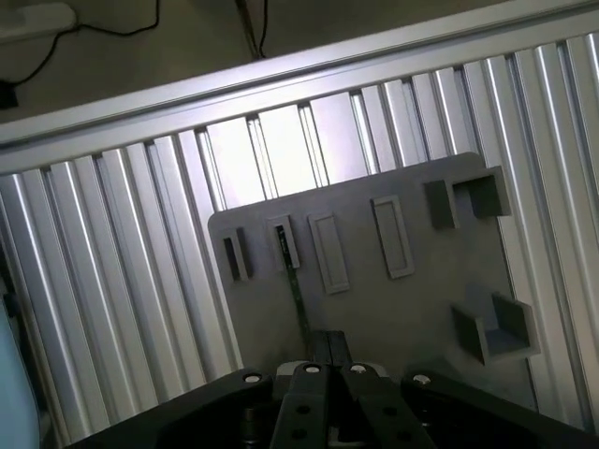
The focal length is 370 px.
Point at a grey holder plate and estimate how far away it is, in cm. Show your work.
Pixel: (396, 250)
Opposite edges: (236, 337), (508, 278)
Span in the image = √((508 - 236)² + (337 - 278)²) = 278 px
Real span ≈ 20.8 cm
Distance from the camera = focal length × real span / span in the image = 370 × 20.8 / 278 = 27.7 cm
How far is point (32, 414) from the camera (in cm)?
24.3
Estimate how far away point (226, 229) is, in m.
0.269
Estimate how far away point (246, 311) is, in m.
0.272
